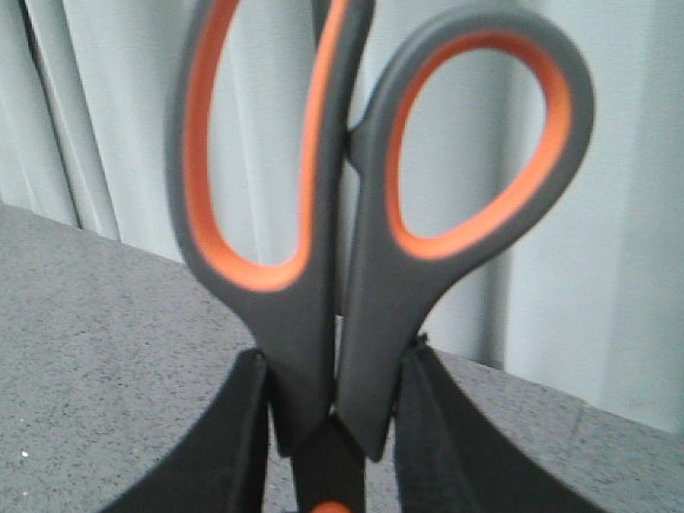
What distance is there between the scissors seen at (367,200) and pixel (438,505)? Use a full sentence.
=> The distance from the scissors seen at (367,200) to pixel (438,505) is 2.1 in.
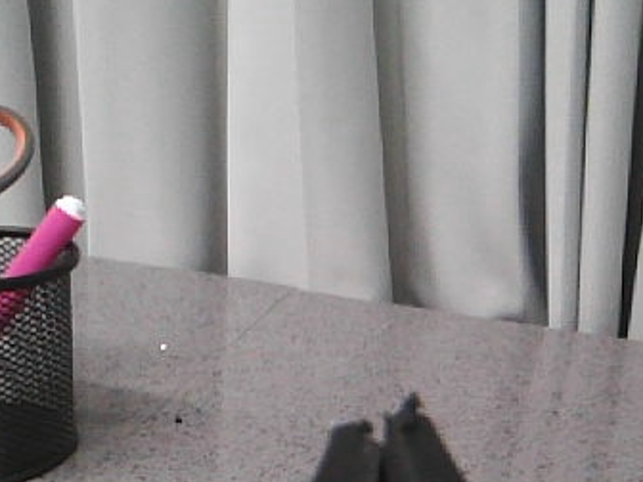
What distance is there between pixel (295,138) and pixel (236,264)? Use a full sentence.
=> The distance from pixel (295,138) to pixel (236,264) is 4.6 in.
